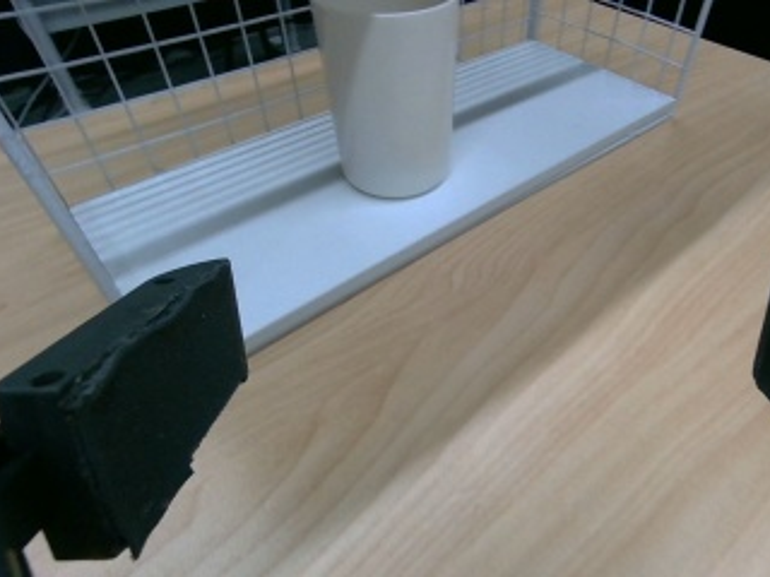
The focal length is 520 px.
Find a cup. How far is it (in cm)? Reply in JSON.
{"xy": [388, 39], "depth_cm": 23.3}
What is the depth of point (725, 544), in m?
0.190
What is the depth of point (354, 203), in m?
0.300
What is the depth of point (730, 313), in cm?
27.0
